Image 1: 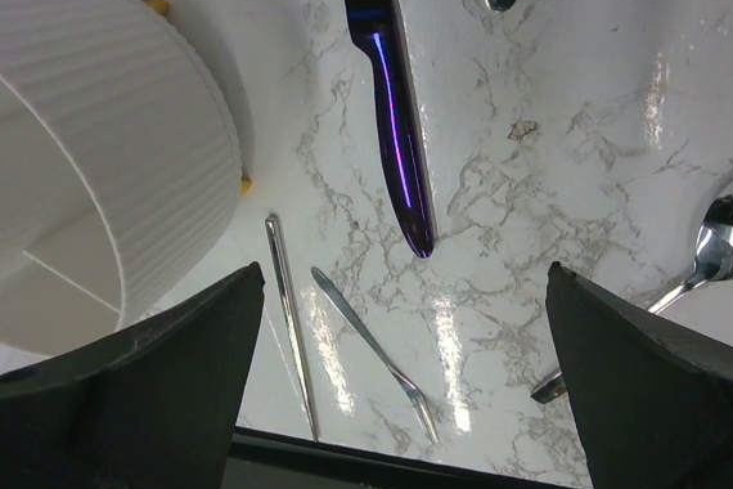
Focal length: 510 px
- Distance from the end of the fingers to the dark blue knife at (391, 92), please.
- 9.0 cm
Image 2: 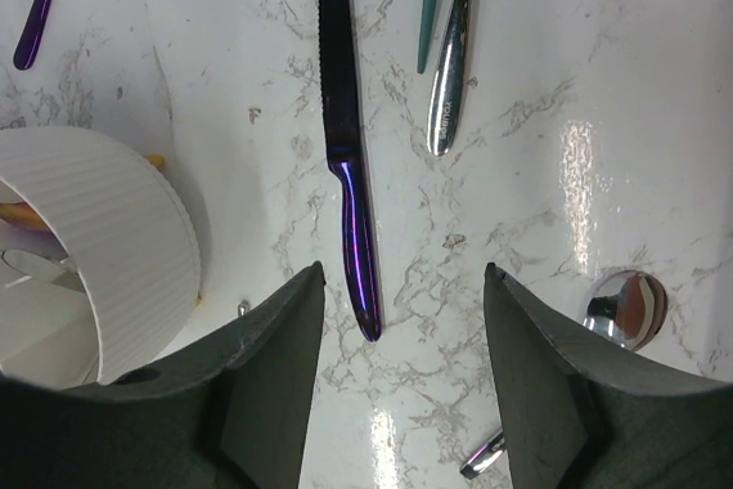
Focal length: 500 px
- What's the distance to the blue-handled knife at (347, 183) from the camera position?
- 26.8 cm
